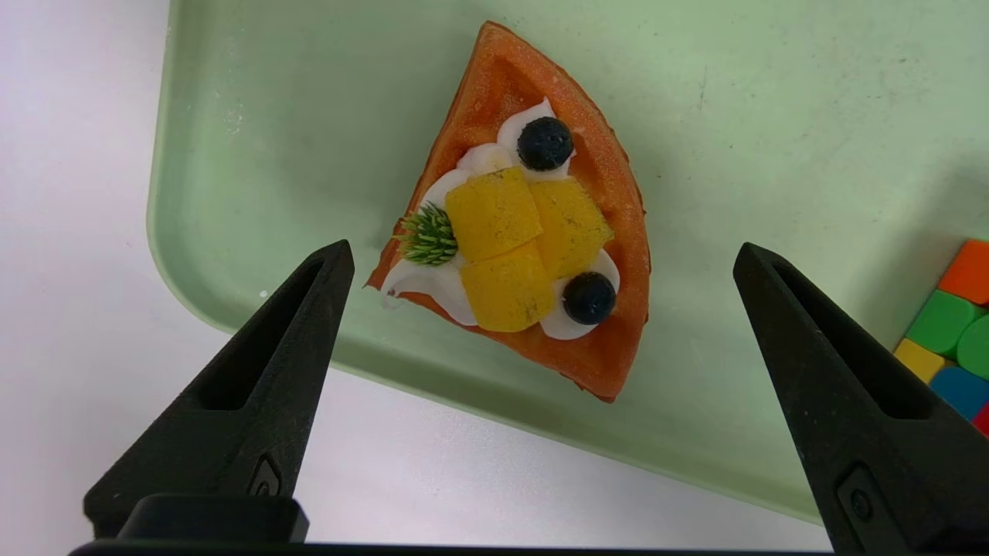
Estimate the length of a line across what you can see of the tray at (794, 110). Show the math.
Real span ≈ 26.5 cm
Edge pixels: (155, 260), (949, 260)
Span in the image = 949 − 155 = 794 px
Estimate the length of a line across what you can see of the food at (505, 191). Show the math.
Real span ≈ 6.4 cm
Edge pixels: (429, 157), (648, 256)
Span in the image = √((648 − 429)² + (256 − 157)²) = 240 px
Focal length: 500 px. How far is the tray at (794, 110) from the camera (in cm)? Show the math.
Depth = focal length × real span ÷ span in the image = 500 × 26.5 ÷ 794 = 16.7 cm
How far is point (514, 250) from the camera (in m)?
0.117
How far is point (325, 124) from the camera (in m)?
0.165
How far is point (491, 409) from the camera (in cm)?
18.1
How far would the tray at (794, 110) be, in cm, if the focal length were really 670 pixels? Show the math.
Depth = focal length × real span ÷ span in the image = 670 × 26.5 ÷ 794 = 22.4 cm
